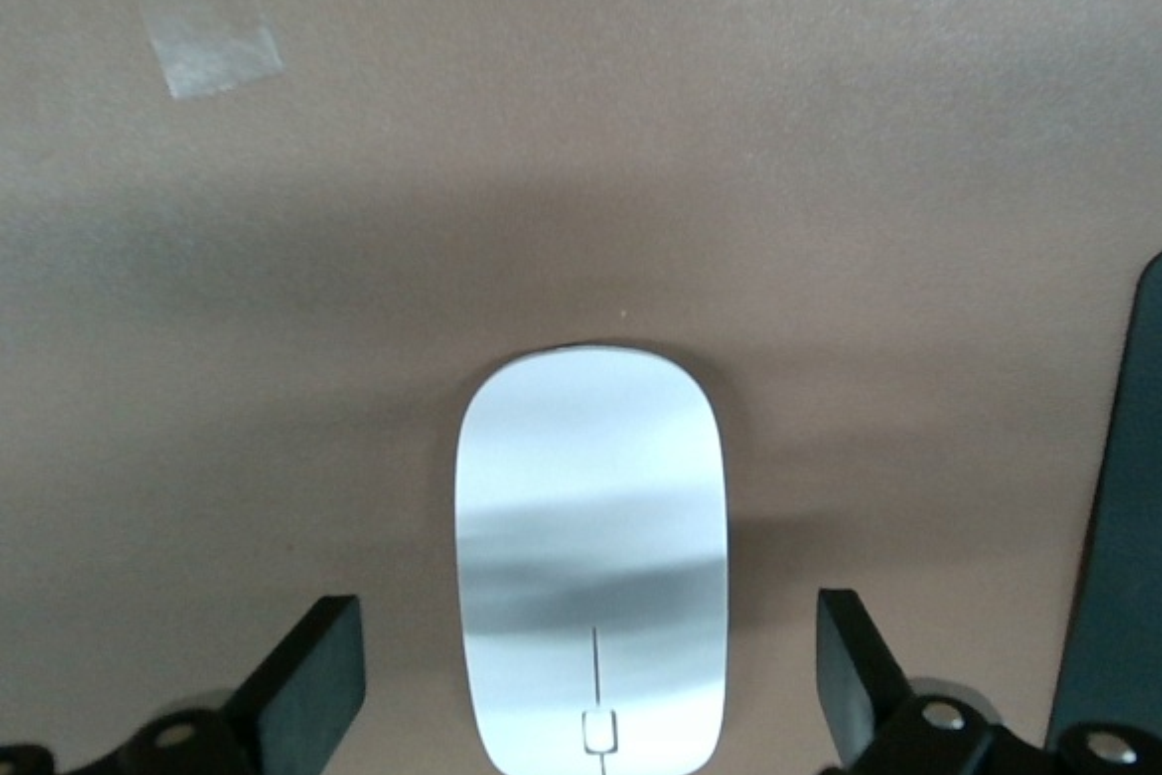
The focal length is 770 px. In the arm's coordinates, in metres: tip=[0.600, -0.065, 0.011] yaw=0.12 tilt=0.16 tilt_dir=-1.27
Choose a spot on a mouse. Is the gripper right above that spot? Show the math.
Mouse: at (590, 569)
Where the gripper would land: (594, 589)
Gap right in the image ~ -0.001 m
Gap up in the image ~ 0.004 m
Image right, in the arm's axes = (cos(yaw), sin(yaw)) = (cos(0.12), sin(0.12)) = (0.993, 0.120)
Image up, in the arm's axes = (-sin(yaw), cos(yaw)) = (-0.120, 0.993)
Move = gap right * image right + gap up * image up = -0.001 * (0.993, 0.120) + 0.004 * (-0.120, 0.993) = (-0.001, 0.004) m
New position = tip + move = (0.600, -0.065) + (-0.001, 0.004) = (0.599, -0.061) m
Length of the move = sqrt((-0.001)**2 + 0.004**2) = 0.004 m
Lined up (within 0.02 m)? 0.004 < 0.02, so yes
